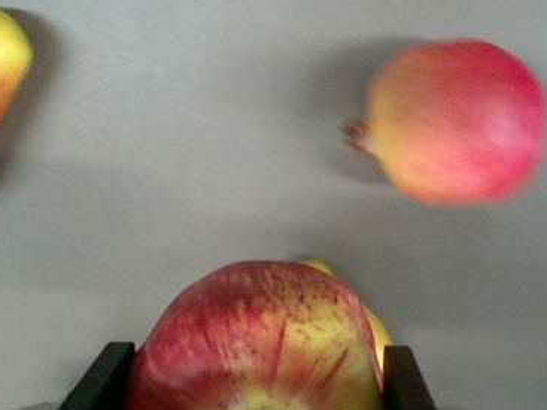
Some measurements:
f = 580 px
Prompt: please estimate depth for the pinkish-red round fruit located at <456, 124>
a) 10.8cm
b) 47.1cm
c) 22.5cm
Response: c

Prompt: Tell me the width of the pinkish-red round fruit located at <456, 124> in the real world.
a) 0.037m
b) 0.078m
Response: b

